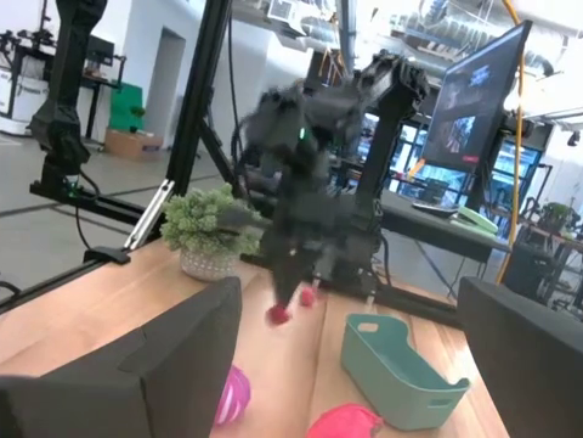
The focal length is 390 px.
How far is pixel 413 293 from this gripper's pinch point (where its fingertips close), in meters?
0.748

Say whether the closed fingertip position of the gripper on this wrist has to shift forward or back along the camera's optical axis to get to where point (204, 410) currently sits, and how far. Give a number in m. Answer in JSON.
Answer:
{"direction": "back", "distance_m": 0.026}

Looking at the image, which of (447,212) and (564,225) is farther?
(564,225)

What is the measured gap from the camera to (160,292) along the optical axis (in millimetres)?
557

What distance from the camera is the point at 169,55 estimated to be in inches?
217.49

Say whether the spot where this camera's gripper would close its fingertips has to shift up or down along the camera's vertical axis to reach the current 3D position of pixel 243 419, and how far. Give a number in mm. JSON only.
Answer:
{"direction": "down", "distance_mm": 166}

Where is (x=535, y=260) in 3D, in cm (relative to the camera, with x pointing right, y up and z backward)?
(287.4, -49.5, -443.3)

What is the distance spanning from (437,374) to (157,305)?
362 mm

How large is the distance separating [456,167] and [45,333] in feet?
3.263

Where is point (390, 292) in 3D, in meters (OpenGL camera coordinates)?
(0.198, -0.147, -0.774)

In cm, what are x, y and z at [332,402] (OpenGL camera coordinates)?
(4.5, -19.9, -42.3)

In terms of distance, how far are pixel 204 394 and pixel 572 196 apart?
5.415m

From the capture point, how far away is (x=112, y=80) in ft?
17.043

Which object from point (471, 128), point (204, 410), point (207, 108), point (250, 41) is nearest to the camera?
point (204, 410)

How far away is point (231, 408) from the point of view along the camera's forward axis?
339mm

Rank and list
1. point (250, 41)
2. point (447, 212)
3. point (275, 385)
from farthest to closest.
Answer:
point (250, 41) > point (447, 212) > point (275, 385)

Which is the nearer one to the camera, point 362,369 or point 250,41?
point 362,369

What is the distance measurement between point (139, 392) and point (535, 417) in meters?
0.072

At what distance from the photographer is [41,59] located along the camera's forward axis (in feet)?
14.867

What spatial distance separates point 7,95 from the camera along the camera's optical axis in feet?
14.738

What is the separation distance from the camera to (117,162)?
4937 mm

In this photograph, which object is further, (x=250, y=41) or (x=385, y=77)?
(x=250, y=41)

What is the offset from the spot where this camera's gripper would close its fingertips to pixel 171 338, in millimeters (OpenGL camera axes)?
(-39, -2, 38)

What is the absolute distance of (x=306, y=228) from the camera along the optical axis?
44.0cm

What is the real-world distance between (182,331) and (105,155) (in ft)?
18.340

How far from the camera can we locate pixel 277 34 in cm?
528.5

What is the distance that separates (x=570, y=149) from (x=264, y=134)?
17.503 ft
